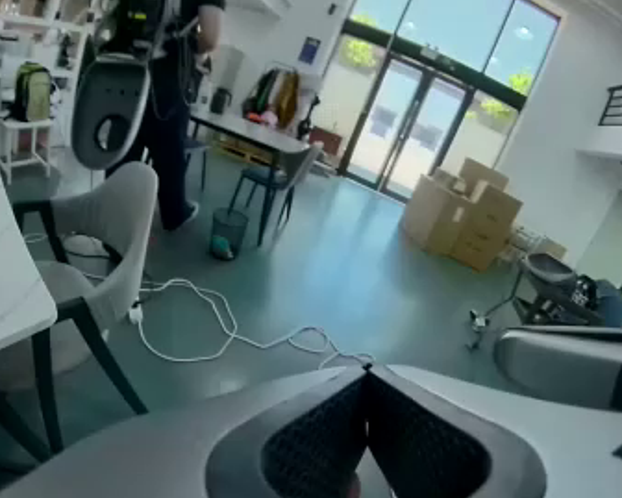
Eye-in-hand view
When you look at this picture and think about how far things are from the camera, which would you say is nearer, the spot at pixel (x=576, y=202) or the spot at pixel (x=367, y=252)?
the spot at pixel (x=367, y=252)
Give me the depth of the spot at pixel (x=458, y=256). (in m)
~3.38 meters
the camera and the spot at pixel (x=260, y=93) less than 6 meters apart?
yes
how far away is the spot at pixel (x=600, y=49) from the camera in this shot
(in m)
~2.57 meters
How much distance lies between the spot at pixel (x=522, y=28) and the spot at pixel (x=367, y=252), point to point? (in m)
~4.89 meters
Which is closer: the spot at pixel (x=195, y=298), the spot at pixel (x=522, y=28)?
the spot at pixel (x=195, y=298)
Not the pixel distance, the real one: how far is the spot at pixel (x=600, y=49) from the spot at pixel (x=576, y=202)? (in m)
~2.95 meters
